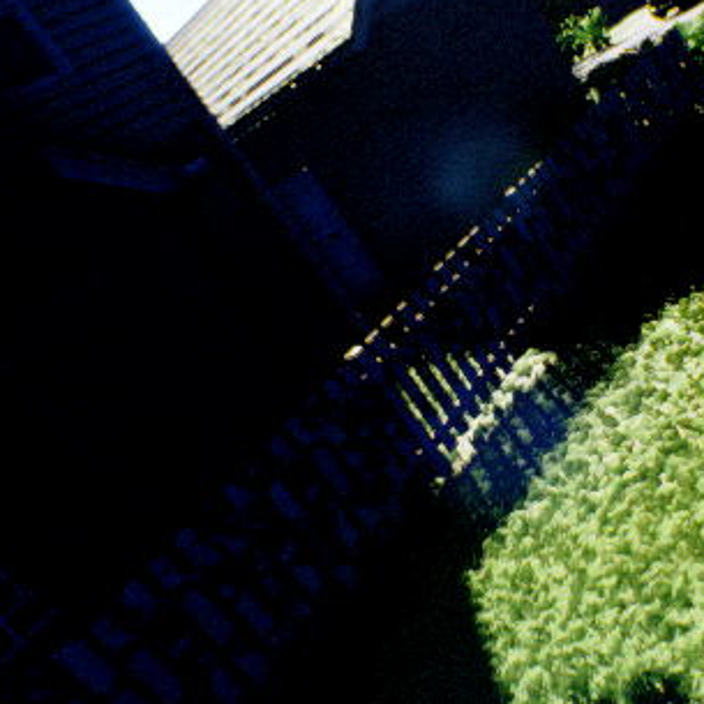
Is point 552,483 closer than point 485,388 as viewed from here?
Yes

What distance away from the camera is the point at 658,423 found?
498 centimetres

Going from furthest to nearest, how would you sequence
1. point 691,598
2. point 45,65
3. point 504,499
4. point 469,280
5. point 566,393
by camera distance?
point 45,65 → point 469,280 → point 566,393 → point 504,499 → point 691,598

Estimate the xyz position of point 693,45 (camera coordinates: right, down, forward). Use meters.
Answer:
(7.78, -7.02, 15.22)

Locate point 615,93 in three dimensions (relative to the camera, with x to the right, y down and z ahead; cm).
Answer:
(338, -333, 880)

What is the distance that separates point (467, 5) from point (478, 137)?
2.40 m

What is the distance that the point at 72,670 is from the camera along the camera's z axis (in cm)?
454

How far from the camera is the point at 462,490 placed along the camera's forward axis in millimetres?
5801

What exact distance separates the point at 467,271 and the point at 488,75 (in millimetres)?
6657

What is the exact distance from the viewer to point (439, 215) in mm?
10925

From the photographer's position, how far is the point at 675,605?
3.64 meters

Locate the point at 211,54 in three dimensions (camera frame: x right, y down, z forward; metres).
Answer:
(-2.48, -5.50, 13.88)

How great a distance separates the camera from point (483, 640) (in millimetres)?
4263

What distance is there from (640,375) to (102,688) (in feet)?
13.8

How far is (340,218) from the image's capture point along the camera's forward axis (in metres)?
12.4

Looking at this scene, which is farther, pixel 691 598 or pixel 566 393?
pixel 566 393

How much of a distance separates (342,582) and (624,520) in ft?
7.04

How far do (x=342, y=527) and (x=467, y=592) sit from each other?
3.92 feet

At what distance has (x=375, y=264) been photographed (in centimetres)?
1257

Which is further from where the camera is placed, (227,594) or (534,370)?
(534,370)

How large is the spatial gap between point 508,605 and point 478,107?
9257mm

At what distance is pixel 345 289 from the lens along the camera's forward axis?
44.6 feet

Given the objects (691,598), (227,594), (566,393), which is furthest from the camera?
(566,393)
